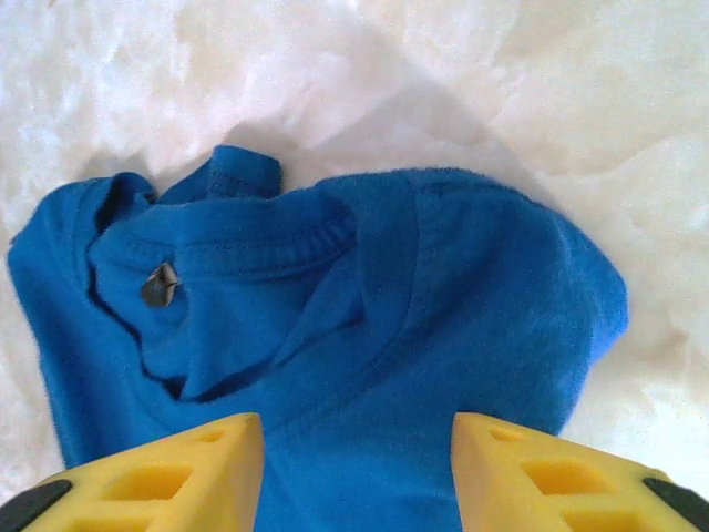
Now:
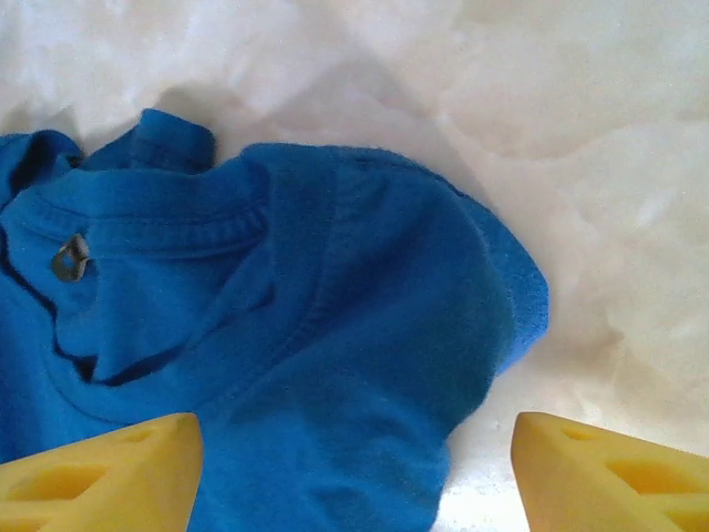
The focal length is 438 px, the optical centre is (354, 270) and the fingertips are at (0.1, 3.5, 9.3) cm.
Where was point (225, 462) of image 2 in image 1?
[316, 476]
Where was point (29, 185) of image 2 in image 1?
[111, 223]
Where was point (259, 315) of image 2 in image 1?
[348, 334]
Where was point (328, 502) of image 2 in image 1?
[419, 513]
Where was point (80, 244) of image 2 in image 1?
[167, 271]
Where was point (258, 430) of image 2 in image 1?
[351, 445]
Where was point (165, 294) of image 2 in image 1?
[250, 314]
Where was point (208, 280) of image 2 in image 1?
[291, 299]
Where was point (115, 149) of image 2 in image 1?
[188, 185]
